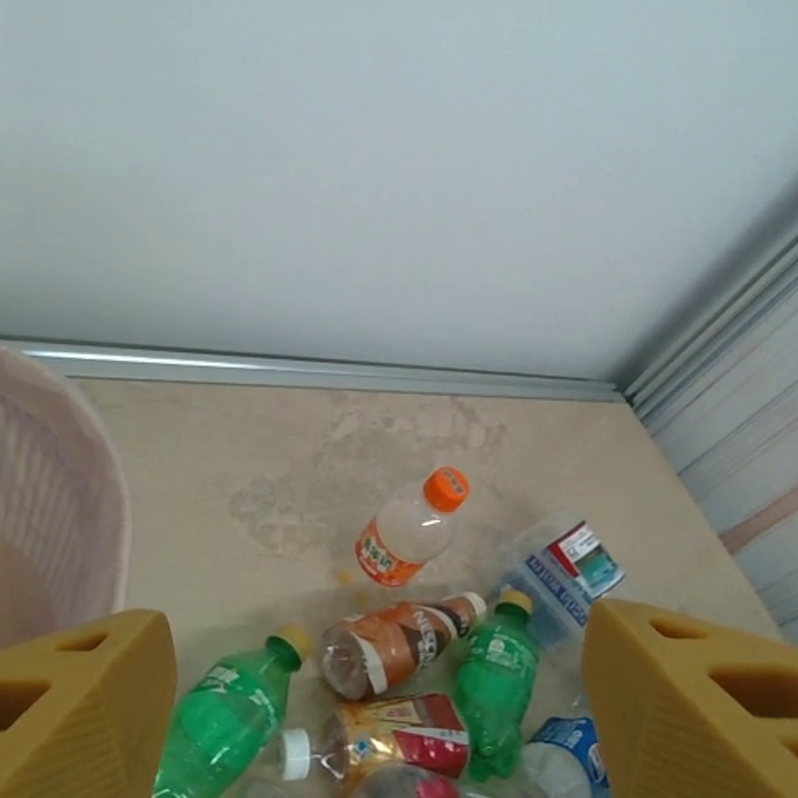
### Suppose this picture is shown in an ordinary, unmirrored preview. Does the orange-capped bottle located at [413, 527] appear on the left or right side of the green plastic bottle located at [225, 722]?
Right

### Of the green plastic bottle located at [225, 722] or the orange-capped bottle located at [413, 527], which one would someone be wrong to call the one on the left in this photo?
The orange-capped bottle

